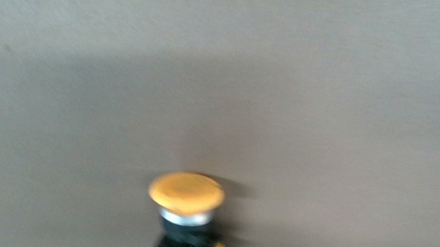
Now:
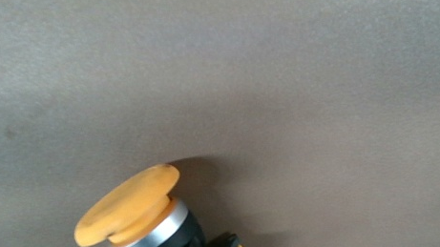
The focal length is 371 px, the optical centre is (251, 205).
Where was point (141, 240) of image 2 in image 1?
[184, 217]
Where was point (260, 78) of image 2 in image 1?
[275, 140]
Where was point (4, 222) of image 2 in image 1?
[98, 178]
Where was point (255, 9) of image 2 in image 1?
[282, 102]
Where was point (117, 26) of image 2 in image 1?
[202, 89]
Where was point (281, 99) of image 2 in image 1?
[284, 154]
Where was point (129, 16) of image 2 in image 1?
[210, 86]
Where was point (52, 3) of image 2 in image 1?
[169, 67]
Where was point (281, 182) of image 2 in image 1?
[272, 200]
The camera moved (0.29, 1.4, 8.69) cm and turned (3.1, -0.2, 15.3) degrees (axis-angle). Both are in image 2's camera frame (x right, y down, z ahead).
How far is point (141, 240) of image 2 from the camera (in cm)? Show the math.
Match in image 1: (184, 217)
Lens distortion: small
With the camera's turn undone = (184, 217) rotated by (-3.1, 0.2, -15.3) degrees = (193, 254)
Disparity in x = 193 − 141 = 52 px
Pixels from centre = 193 − 251 = -58 px
Depth = (focal length × move right − pixels from centre × move ahead) / disparity = (371 × 0.29 − (-58) × 8.69) / 52 = (107.59 − (-504.02)) / 52 = 611.61 / 52 = 11.8 cm
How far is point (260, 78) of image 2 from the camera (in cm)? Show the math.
Match in image 1: (275, 140)
Lens distortion: small
With the camera's turn undone = (275, 140) rotated by (-3.1, 0.2, -15.3) degrees = (261, 156)
Disparity in y = 156 − 78 = 78 px
Pixels from centre = 156 − 205 = -49 px
Depth = (focal length × move down − pixels from centre × move ahead) / disparity = (371 × 1.4 − (-49) × 8.69) / 78 = (519.4 − (-425.81)) / 78 = 945.21 / 78 = 12.1 cm
